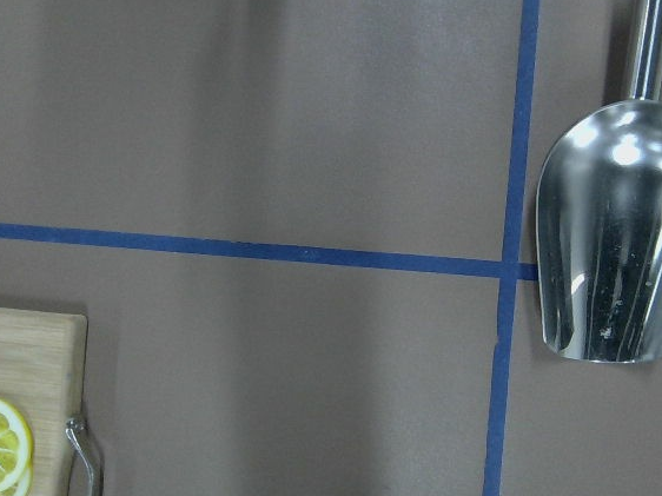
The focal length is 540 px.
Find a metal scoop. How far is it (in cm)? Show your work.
Position in the image: (636, 183)
Edge pixels: (634, 25), (634, 361)
Span in pixels = 361 - 25 = 336 px
Real span ~ 18.1 cm
Distance from the camera = focal length * real span / span in pixels = 540 * 18.1 / 336 = 29.1 cm
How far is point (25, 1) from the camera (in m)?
0.350
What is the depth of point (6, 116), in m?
0.351
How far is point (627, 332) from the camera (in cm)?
30.1
